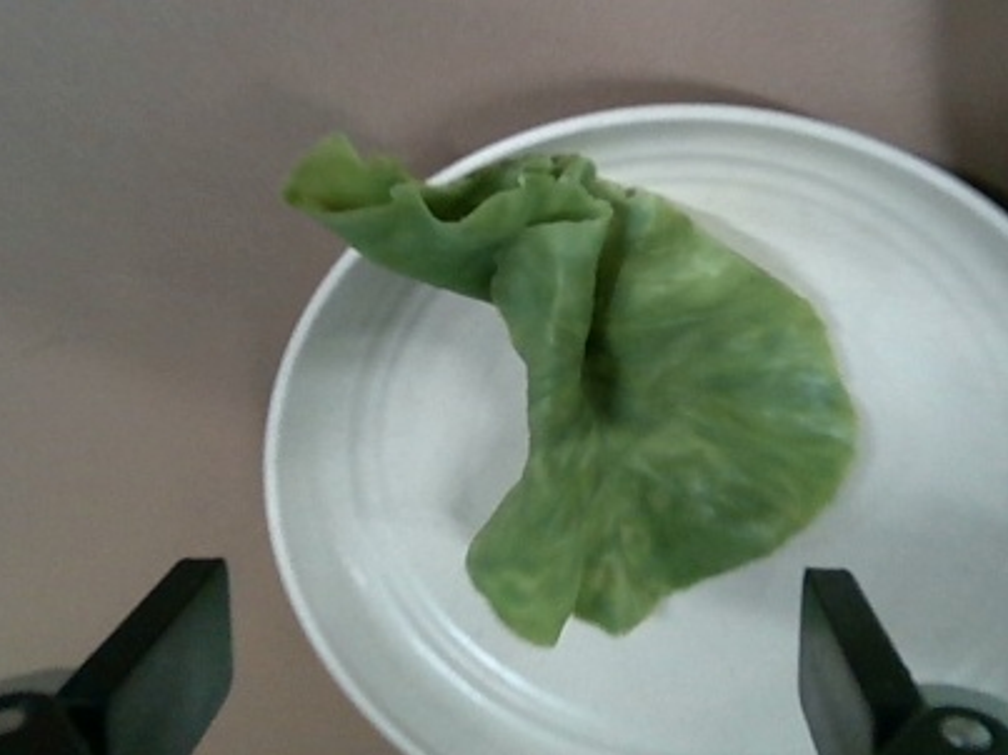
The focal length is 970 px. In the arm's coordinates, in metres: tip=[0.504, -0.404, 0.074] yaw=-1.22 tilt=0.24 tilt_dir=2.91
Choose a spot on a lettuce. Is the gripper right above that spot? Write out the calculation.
Lettuce: at (646, 388)
Spot straight below the gripper: (562, 462)
Error right in the image ≈ 0.018 m
Error up in the image ≈ 0.014 m
Image right, in the arm's axes = (cos(yaw), sin(yaw)) = (cos(-1.22), sin(-1.22)) = (0.344, -0.939)
Image up, in the arm's axes = (-sin(yaw), cos(yaw)) = (0.939, 0.344)
Move = error right * image right + error up * image up = 0.018 * (0.344, -0.939) + 0.014 * (0.939, 0.344) = (0.019, -0.012) m
New position = tip + move = (0.504, -0.404) + (0.019, -0.012) = (0.523, -0.416) m
Length of the move = sqrt(0.019^2 + (-0.012)^2) = 0.022 m
Lined up (within 0.02 m)? 0.022 >= 0.02, so no
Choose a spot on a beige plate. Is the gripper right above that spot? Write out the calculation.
Beige plate: at (974, 463)
Spot straight below the gripper: (562, 462)
Error right in the image ≈ 0.092 m
Error up in the image ≈ -0.005 m
Image right, in the arm's axes = (cos(yaw), sin(yaw)) = (cos(-1.22), sin(-1.22)) = (0.344, -0.939)
Image up, in the arm's axes = (-sin(yaw), cos(yaw)) = (0.939, 0.344)
Move = error right * image right + error up * image up = 0.092 * (0.344, -0.939) + (-0.005) * (0.939, 0.344) = (0.027, -0.088) m
New position = tip + move = (0.504, -0.404) + (0.027, -0.088) = (0.531, -0.492) m
Length of the move = sqrt(0.027^2 + (-0.088)^2) = 0.092 m
Lined up (within 0.02 m)? 0.092 >= 0.02, so no
